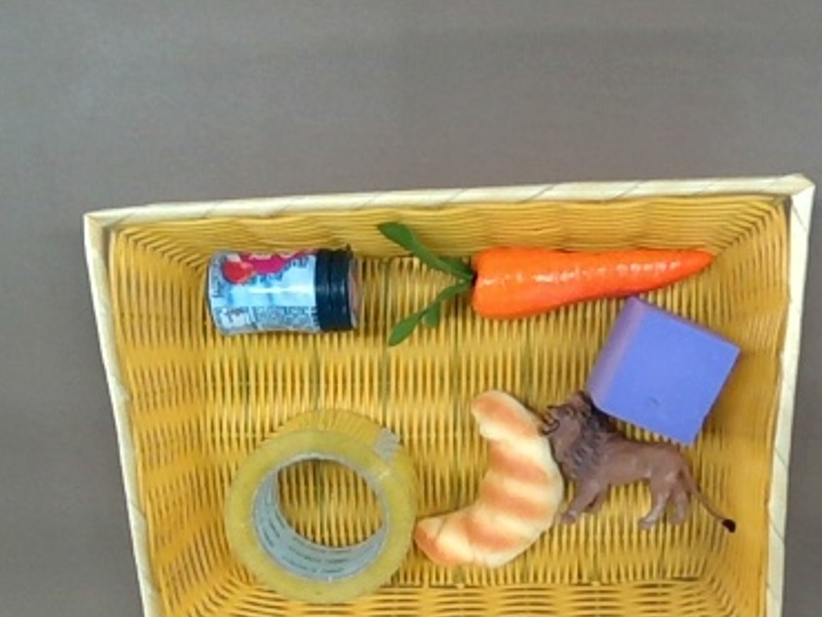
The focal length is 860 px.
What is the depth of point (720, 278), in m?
0.518
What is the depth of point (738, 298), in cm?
50.8
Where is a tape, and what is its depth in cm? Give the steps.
Location: (301, 569)
Edges: (319, 411), (319, 602)
Span in the image = 602 - 411 = 191 px
Actual span ~ 11.8 cm
Depth = focal length * actual span / span in the image = 860 * 11.8 / 191 = 53.1 cm
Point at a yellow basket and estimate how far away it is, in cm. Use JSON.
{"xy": [607, 602], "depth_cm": 56.3}
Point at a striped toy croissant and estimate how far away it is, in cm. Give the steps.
Location: (489, 531)
Edges: (467, 562), (533, 416)
Span in the image = sqrt((533 - 467)**2 + (562 - 416)**2) = 160 px
Actual span ~ 10.1 cm
Depth = focal length * actual span / span in the image = 860 * 10.1 / 160 = 54.3 cm
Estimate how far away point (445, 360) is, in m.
0.541
